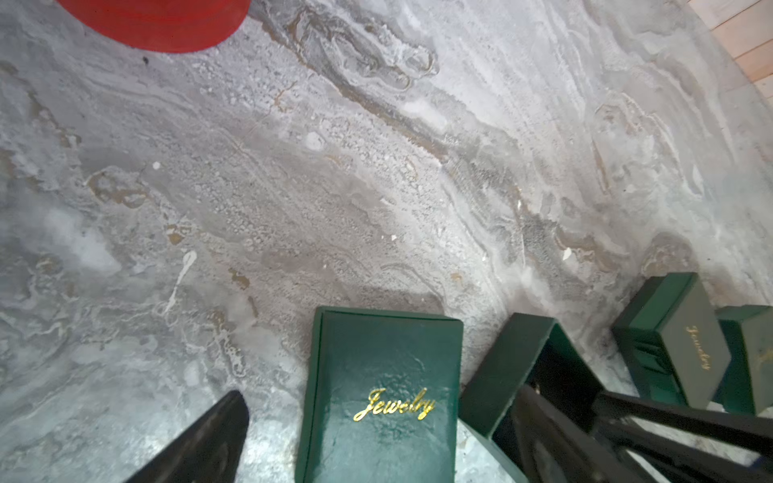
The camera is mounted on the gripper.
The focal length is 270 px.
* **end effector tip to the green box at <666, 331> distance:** 249mm
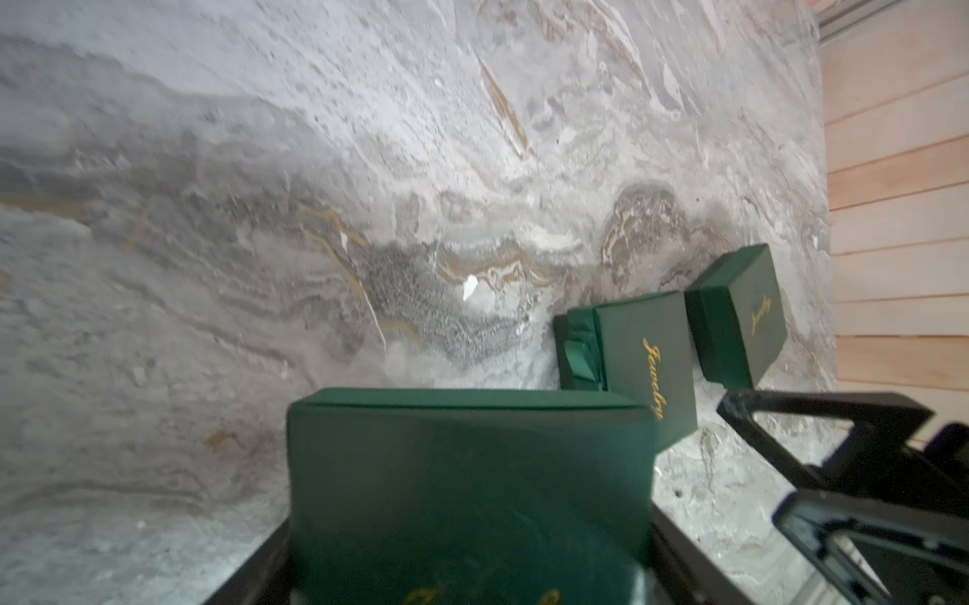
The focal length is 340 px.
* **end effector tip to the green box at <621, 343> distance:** 115mm
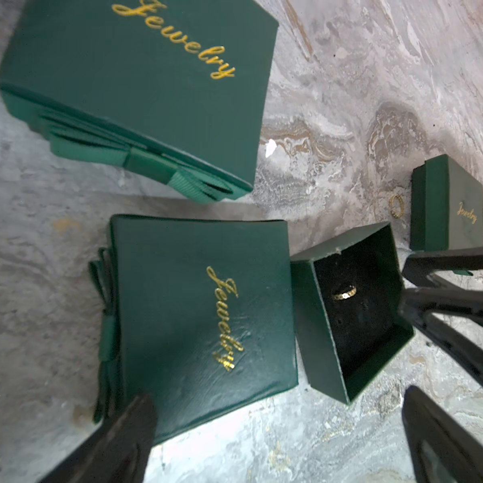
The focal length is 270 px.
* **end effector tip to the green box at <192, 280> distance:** 55mm
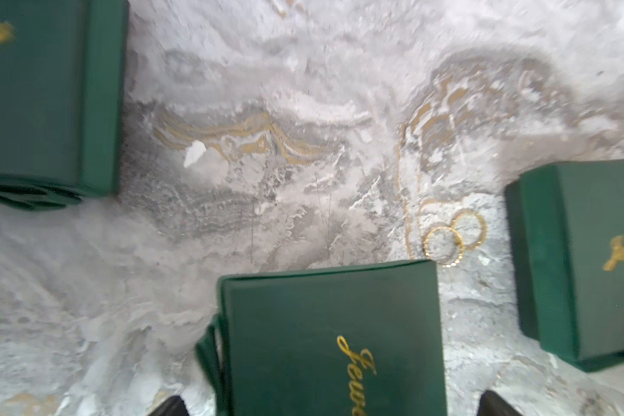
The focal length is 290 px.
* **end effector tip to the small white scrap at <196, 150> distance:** 114mm
